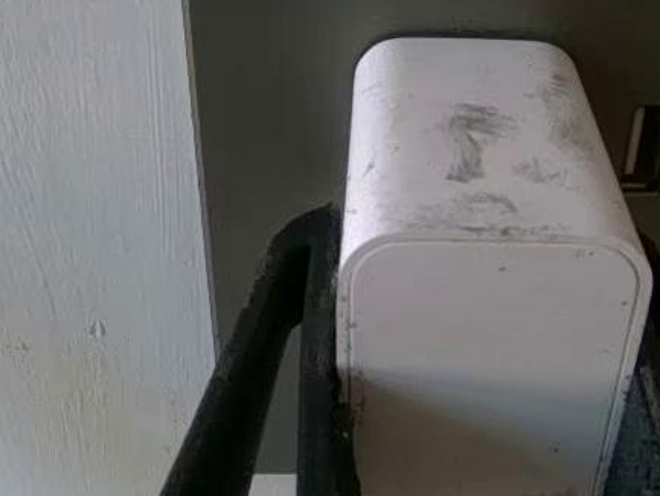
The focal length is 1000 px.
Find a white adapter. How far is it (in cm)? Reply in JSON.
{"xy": [494, 281], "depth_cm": 9.5}
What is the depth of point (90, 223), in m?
0.153
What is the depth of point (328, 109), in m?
0.134
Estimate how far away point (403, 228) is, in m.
0.093
